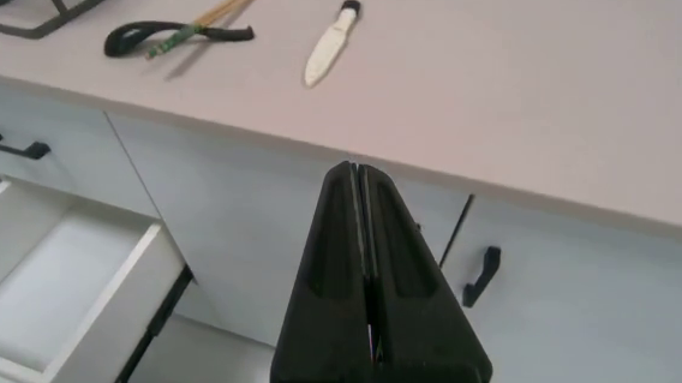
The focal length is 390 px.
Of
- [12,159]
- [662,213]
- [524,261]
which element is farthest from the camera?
[12,159]

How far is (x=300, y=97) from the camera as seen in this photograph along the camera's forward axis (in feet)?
1.241

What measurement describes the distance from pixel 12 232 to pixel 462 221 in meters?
0.781

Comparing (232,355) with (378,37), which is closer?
(378,37)

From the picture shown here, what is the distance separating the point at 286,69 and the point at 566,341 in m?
0.463

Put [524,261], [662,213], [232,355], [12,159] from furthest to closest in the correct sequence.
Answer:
[232,355], [12,159], [524,261], [662,213]

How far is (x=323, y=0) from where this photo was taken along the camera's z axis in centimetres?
53.1

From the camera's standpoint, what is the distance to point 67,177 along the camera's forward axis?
519 mm

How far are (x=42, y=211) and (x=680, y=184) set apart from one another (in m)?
0.940

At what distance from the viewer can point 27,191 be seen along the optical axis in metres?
0.698

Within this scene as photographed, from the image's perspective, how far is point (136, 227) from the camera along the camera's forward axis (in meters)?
0.712

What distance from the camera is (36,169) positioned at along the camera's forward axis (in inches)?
20.86

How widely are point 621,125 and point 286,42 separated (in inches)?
13.73

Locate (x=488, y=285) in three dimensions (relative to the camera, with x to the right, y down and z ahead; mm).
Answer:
(164, 104, 445)

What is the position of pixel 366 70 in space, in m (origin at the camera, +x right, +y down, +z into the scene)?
(0.027, -0.130, 0.420)

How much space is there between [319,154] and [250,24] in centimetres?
23.3

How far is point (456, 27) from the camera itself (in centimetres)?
50.3

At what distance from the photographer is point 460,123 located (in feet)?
1.197

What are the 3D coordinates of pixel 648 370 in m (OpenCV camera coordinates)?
(0.375, 0.218, 0.492)

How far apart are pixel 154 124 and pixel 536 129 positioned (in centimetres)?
35.9

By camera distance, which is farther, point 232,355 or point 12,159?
point 232,355

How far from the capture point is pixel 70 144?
451 millimetres

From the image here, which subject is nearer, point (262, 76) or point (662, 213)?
point (662, 213)
